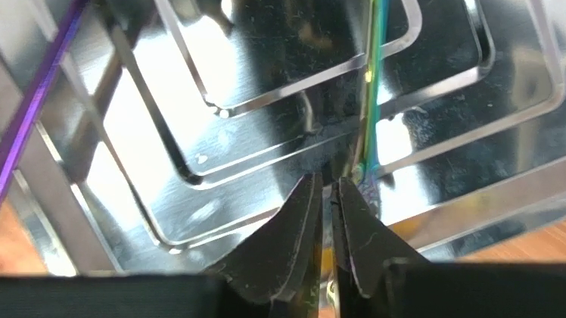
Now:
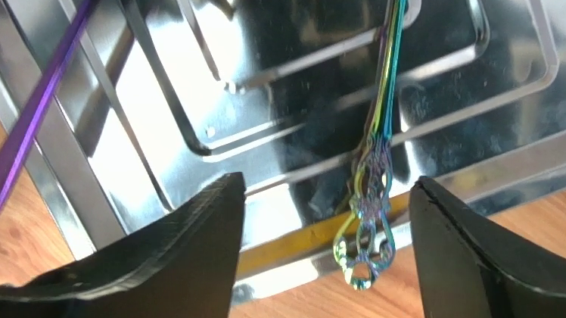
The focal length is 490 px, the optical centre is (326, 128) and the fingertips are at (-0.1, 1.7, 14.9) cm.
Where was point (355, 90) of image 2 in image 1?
[354, 114]
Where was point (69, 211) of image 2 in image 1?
[54, 243]
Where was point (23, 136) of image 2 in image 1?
[3, 167]
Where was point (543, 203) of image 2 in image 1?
[552, 229]
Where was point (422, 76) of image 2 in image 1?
[424, 98]
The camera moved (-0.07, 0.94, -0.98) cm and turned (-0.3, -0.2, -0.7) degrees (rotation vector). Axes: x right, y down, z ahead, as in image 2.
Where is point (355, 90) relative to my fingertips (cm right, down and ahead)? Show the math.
In image 1: (354, 114)
Lens distortion: small
Without the rotation = (354, 114) rotated by (0.3, 0.2, 0.7) degrees = (356, 112)
Shift in y = 112 - 90 = 22 px
Pixels from centre = 112 - 128 = -16 px
Depth = (focal length * move down - pixels from centre * move ahead) / shift = (490 * 0.94 - (-16) * (-0.98)) / 22 = (460.6 - 15.68) / 22 = 444.92 / 22 = 20.2 cm
Right of the camera = (x - centre x) * depth / focal length = (355 - 326) * 20.2 / 490 = 1.2 cm
Down from the camera = (y - centre y) * depth / focal length = (90 - 128) * 20.2 / 490 = -1.6 cm
From the fingertips = (right, down, depth) - fingertips = (1.2, -1.6, 20.2) - (-0.1, 1.7, 14.9) = (1.3, -3.3, 5.3) cm
If I closed now, would that point be between the fingertips? no
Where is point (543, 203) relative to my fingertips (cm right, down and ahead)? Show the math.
In image 1: (552, 229)
Lens distortion: small
Without the rotation = (552, 229) rotated by (0.3, 0.2, 0.7) degrees = (553, 229)
Shift in y = 229 - 203 = 26 px
Pixels from centre = 229 - 128 = 101 px
Depth = (focal length * move down - pixels from centre * move ahead) / shift = (490 * 0.94 - 101 * (-0.98)) / 26 = (460.6 - (-98.98)) / 26 = 559.58 / 26 = 21.5 cm
Right of the camera = (x - centre x) * depth / focal length = (543 - 326) * 21.5 / 490 = 9.5 cm
Down from the camera = (y - centre y) * depth / focal length = (203 - 128) * 21.5 / 490 = 3.3 cm
From the fingertips = (right, down, depth) - fingertips = (9.5, 3.3, 21.5) - (-0.1, 1.7, 14.9) = (9.6, 1.6, 6.6) cm
If I closed now, would that point be between the fingertips? no
